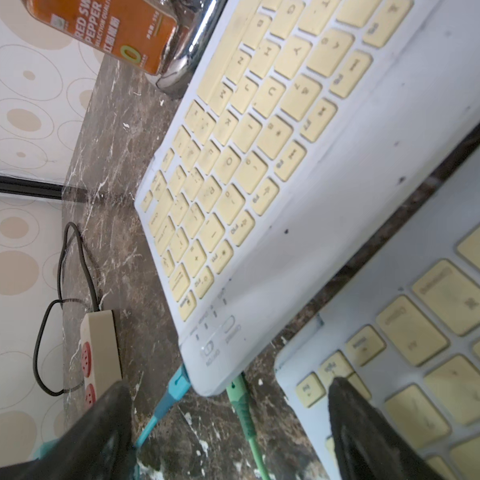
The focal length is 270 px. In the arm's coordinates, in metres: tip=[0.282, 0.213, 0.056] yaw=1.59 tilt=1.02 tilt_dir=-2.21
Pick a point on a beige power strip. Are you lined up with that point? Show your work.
Beige power strip: pixel (101, 369)
Where the gripper would land, going straight down: (302, 365)
Offset right in the image ≈ -0.254 m
Offset up in the image ≈ -0.069 m
Image right, in the arm's axes = (cos(yaw), sin(yaw)) = (cos(1.59), sin(1.59)) = (-0.019, 1.000)
Image up, in the arm's axes = (-sin(yaw), cos(yaw)) = (-1.000, -0.019)
Move = offset right · image right + offset up · image up = -0.254 · (-0.019, 1.000) + (-0.069) · (-1.000, -0.019) = (0.074, -0.253) m
New position = tip + move = (0.282, 0.213) + (0.074, -0.253) = (0.356, -0.040) m
Distance to move = √(0.074² + (-0.253)²) = 0.264 m
Lined up (within 0.02 m)? 0.264 ≥ 0.02, so no
